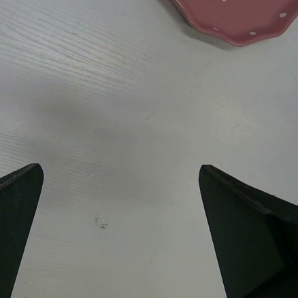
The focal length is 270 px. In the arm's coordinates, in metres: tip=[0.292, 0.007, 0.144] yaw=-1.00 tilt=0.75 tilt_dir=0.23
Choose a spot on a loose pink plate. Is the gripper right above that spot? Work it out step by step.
Loose pink plate: pixel (240, 5)
Spot straight below the gripper: (88, 132)
Offset right in the picture ≈ 0.158 m
Offset up in the picture ≈ 0.129 m
Picture right, in the arm's axes = (cos(yaw), sin(yaw)) = (cos(-1.00), sin(-1.00)) = (0.540, -0.841)
Picture up, in the arm's axes = (-sin(yaw), cos(yaw)) = (0.841, 0.540)
Move = offset right * picture right + offset up * picture up = 0.158 * (0.540, -0.841) + 0.129 * (0.841, 0.540) = (0.194, -0.063) m
Goal = tip + move = (0.292, 0.007) + (0.194, -0.063) = (0.486, -0.056) m
Length of the move = sqrt(0.194^2 + (-0.063)^2) = 0.204 m
Lined up (within 0.02 m)? 0.204 >= 0.02, so no
